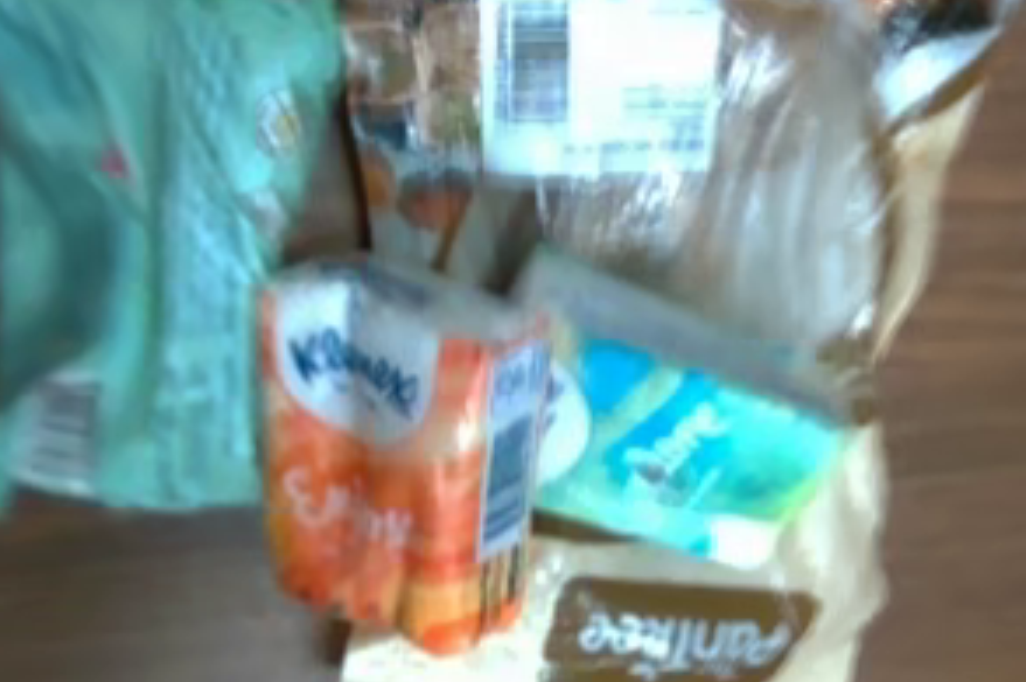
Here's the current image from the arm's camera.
* **the snack bag near [400, 361] measured width (inches):** 2
* **the snack bag near [400, 361] observed depth (inches):** 8
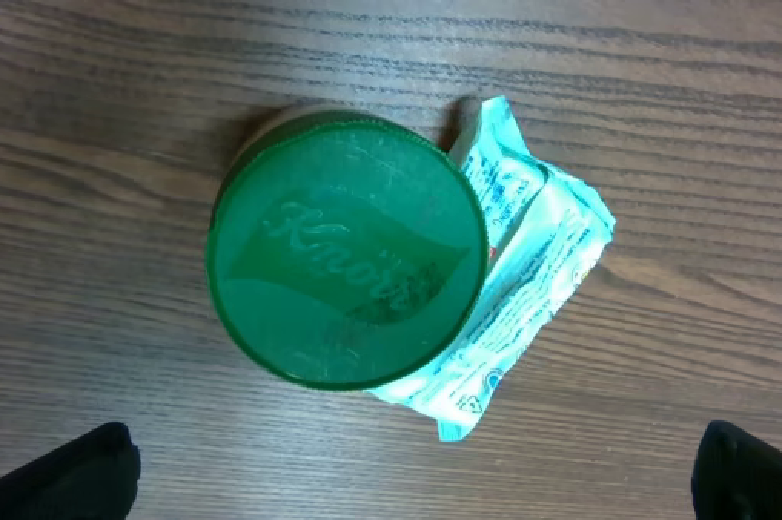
* **the green-lidded jar observed depth (inches):** 4
